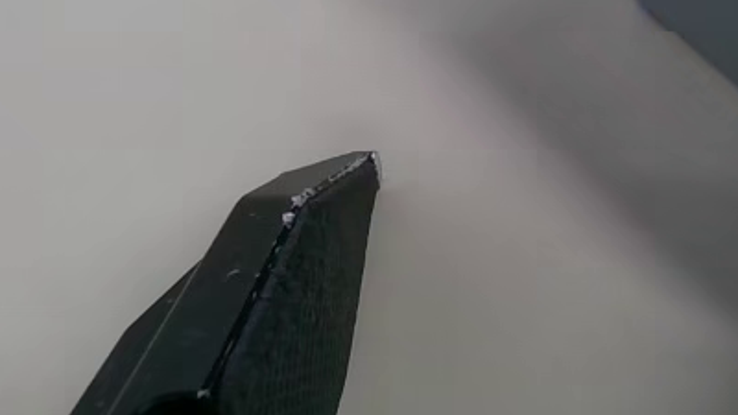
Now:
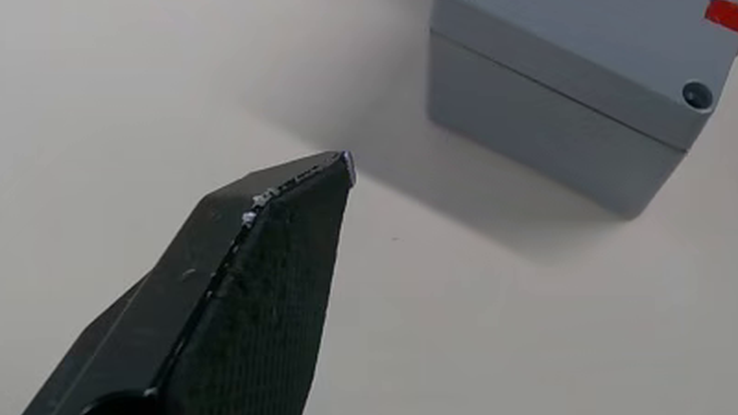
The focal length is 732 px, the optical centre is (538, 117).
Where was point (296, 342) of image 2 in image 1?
on the gripper
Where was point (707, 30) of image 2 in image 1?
out of view
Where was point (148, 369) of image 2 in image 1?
on the gripper
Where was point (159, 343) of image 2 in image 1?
on the gripper
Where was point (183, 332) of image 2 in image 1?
on the gripper
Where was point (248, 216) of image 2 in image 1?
on the gripper
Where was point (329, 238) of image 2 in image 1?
on the gripper
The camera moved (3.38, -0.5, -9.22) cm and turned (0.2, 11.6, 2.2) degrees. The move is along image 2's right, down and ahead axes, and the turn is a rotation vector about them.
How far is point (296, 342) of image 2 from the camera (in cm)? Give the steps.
Match in image 1: it moves with the camera, so can't triangulate
Depth ≈ 7.9 cm
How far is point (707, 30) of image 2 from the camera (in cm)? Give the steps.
Match in image 1: out of view, so can't triangulate
Depth ≈ 17.6 cm
